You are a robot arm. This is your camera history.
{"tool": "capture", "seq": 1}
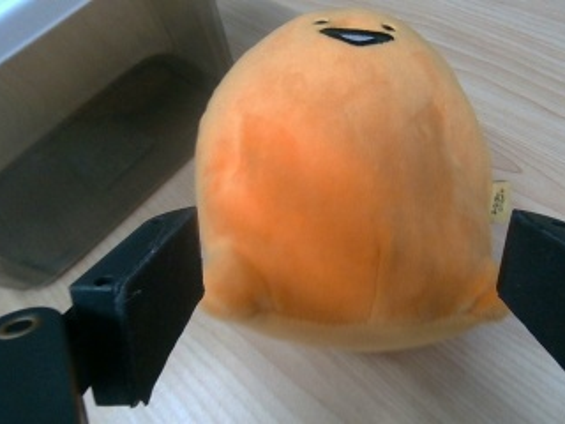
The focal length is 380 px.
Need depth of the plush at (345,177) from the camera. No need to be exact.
The range from the camera to the plush at (345,177) is 116mm.
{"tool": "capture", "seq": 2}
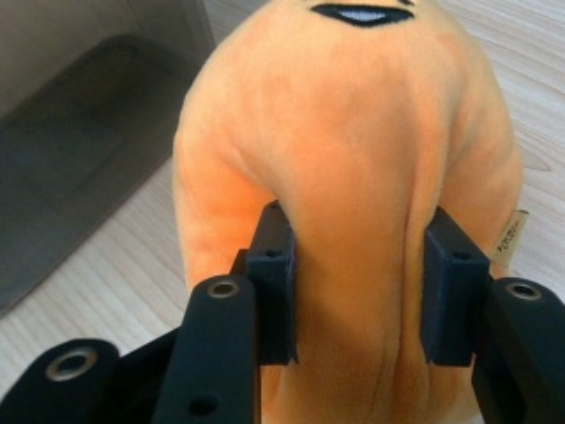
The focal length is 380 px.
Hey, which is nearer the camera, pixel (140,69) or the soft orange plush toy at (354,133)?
Weighing pixel (140,69) against the soft orange plush toy at (354,133) for camera distance, the nearer is the soft orange plush toy at (354,133).
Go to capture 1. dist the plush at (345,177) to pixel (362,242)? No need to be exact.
The plush at (345,177) and pixel (362,242) are 21mm apart.
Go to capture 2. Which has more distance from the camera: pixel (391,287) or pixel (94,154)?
For pixel (94,154) versus pixel (391,287), the deeper object is pixel (94,154).
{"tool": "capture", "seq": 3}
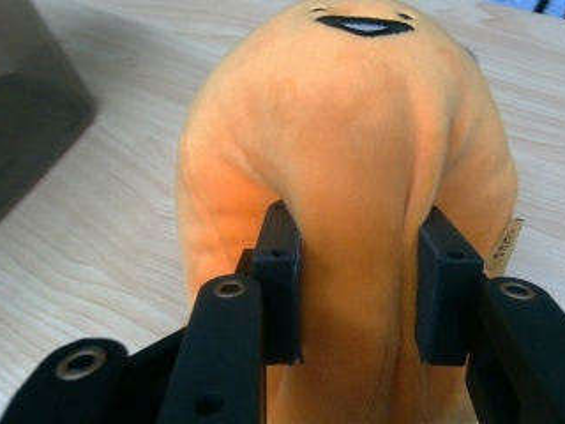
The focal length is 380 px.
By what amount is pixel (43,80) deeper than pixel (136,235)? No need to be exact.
Measured from the camera, pixel (43,80) sits behind pixel (136,235) by 90mm.
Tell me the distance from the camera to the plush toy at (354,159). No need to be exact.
The distance from the camera to the plush toy at (354,159) is 82mm.
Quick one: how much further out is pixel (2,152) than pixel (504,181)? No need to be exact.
The range offset of pixel (2,152) beyond pixel (504,181) is 196mm.
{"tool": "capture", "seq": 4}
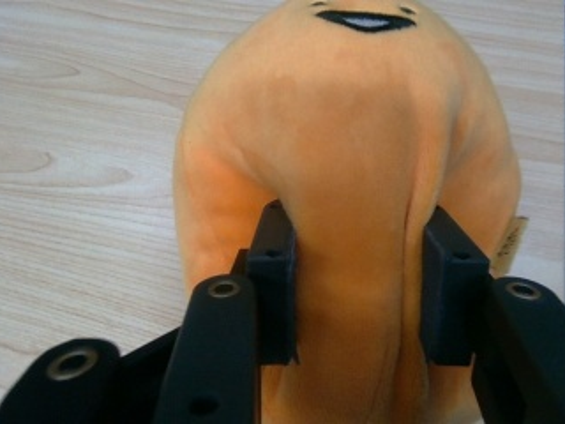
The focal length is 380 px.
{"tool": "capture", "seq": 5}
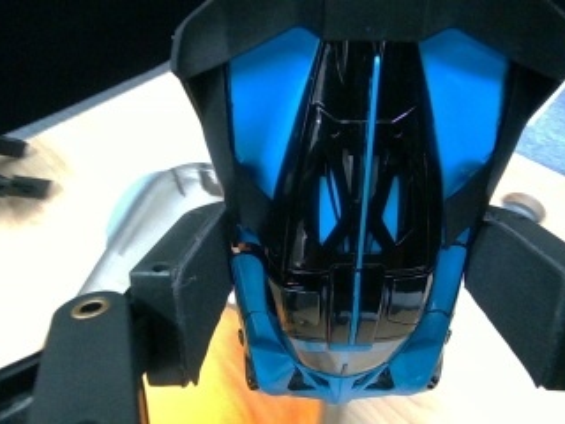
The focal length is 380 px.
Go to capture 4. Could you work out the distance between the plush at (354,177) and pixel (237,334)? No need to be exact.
In the real scene, the plush at (354,177) and pixel (237,334) are separated by 42mm, point to point.
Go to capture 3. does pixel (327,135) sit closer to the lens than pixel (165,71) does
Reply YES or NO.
YES
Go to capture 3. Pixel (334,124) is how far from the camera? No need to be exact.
The depth of pixel (334,124) is 82mm.
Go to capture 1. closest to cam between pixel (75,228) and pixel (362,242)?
Weighing pixel (75,228) against pixel (362,242) for camera distance, the nearer is pixel (362,242).
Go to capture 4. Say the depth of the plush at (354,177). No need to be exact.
Relative to the camera, the plush at (354,177) sits at a depth of 84mm.
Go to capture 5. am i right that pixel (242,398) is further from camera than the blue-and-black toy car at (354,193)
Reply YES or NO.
YES
